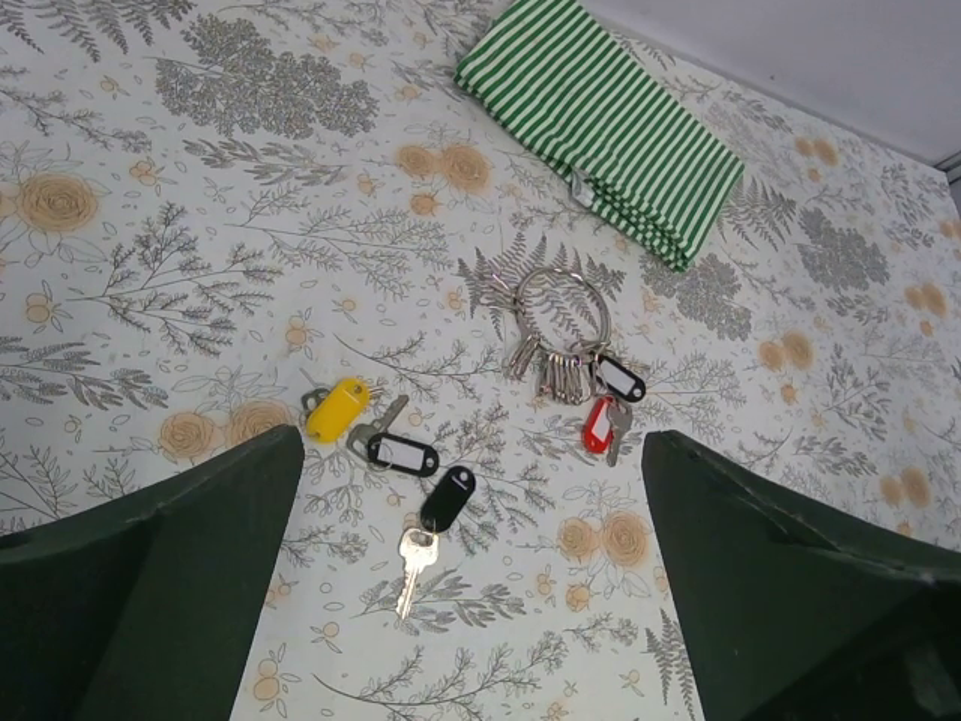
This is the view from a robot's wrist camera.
Question: Tell me which is farther from the gripper's fingertips, the yellow-tagged key or the red tag at (598, 434).
a) the red tag b) the yellow-tagged key
Answer: a

Question: Looking at this image, is the red tag at (598, 434) placed to the right or the left of the black tag at (452, 491)?
a) right b) left
Answer: a

